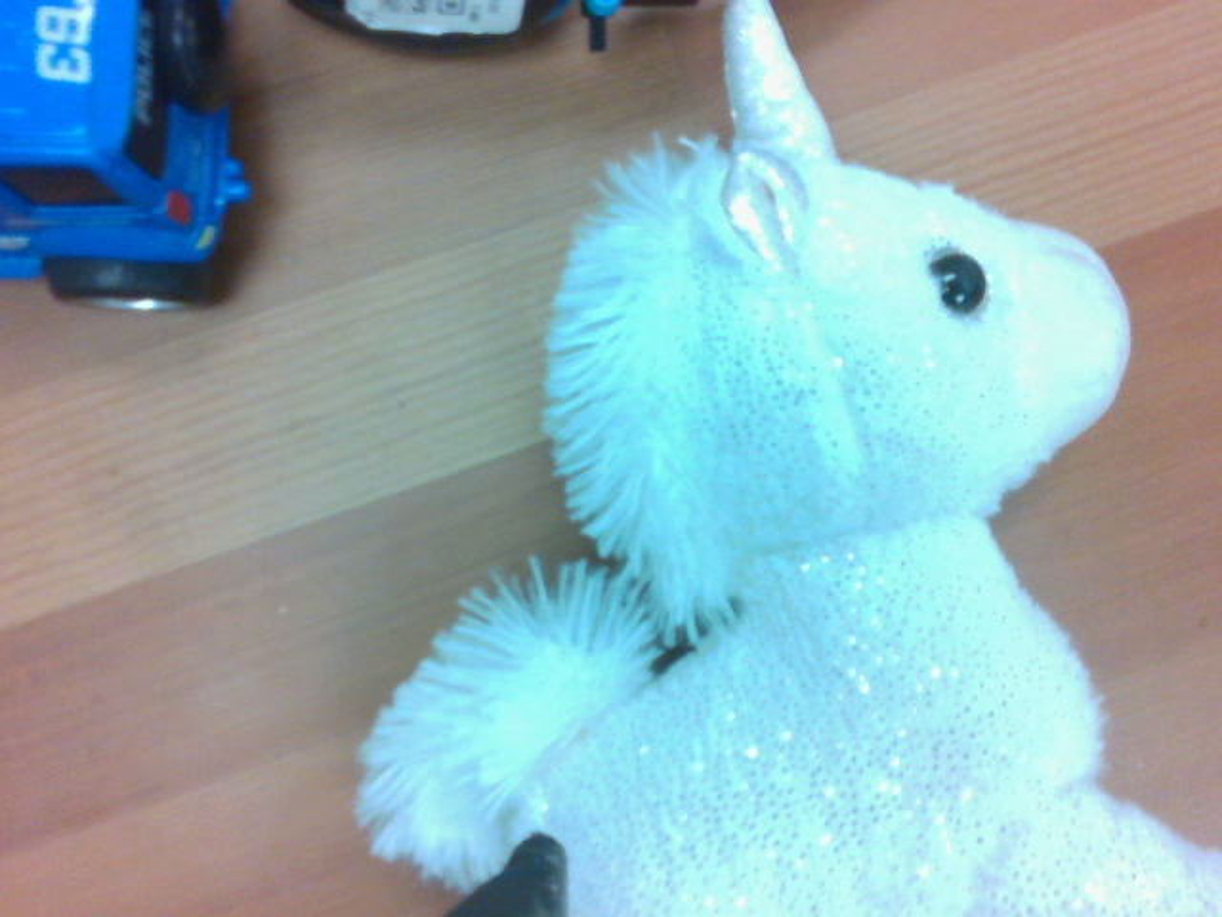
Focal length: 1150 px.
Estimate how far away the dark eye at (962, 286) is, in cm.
18.9
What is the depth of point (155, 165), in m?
0.199
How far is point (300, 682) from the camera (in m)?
0.236
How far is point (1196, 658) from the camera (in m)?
0.246
